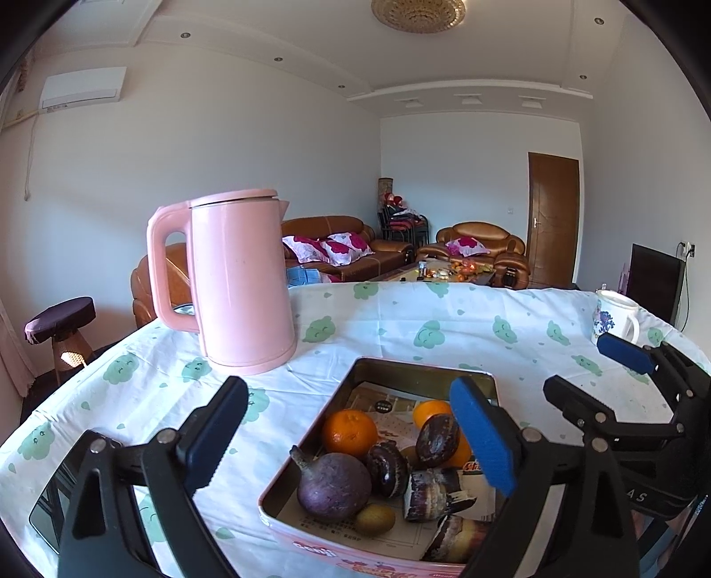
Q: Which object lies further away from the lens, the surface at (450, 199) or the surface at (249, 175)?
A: the surface at (450, 199)
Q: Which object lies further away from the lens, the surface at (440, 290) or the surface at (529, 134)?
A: the surface at (529, 134)
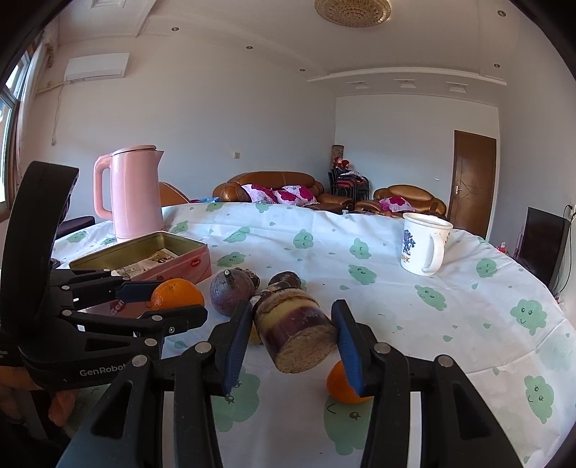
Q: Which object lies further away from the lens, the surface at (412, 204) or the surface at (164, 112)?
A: the surface at (412, 204)
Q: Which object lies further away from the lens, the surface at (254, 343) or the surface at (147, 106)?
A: the surface at (147, 106)
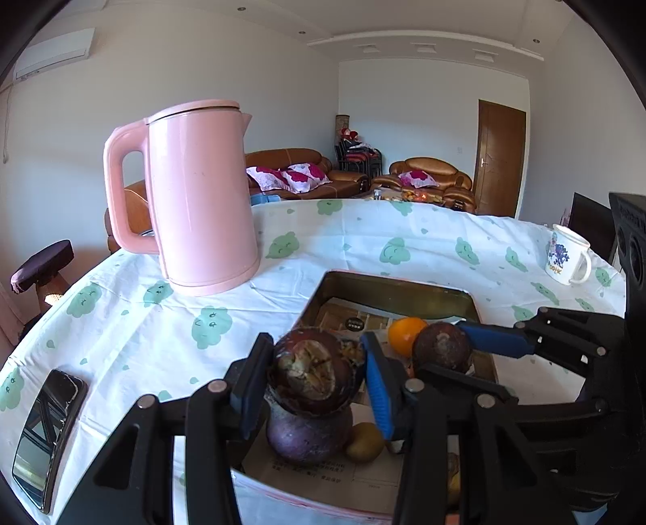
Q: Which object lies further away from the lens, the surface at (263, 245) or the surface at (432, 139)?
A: the surface at (432, 139)
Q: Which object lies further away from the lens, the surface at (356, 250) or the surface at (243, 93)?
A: the surface at (243, 93)
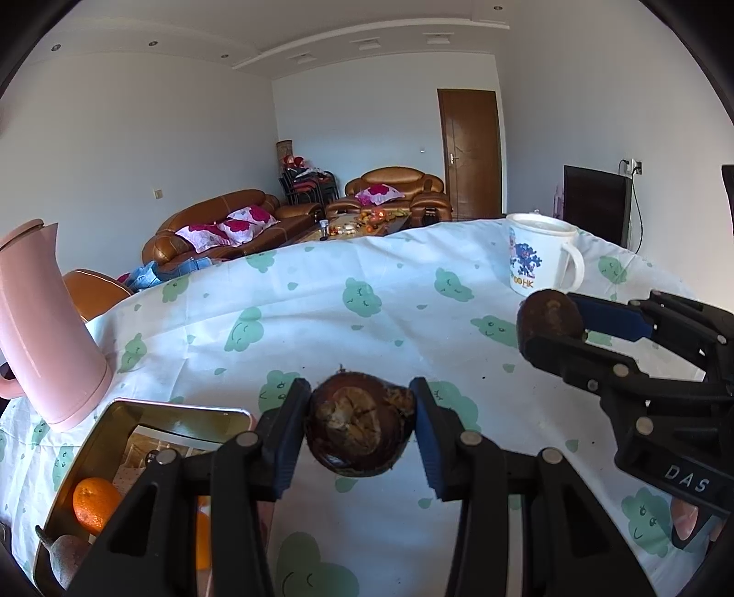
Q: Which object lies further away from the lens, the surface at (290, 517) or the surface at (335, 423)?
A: the surface at (290, 517)
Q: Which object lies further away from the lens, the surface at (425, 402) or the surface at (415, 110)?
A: the surface at (415, 110)
